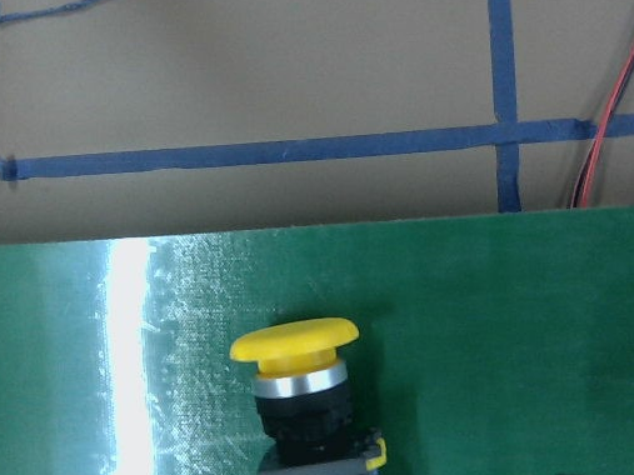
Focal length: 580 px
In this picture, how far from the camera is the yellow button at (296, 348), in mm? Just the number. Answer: 176
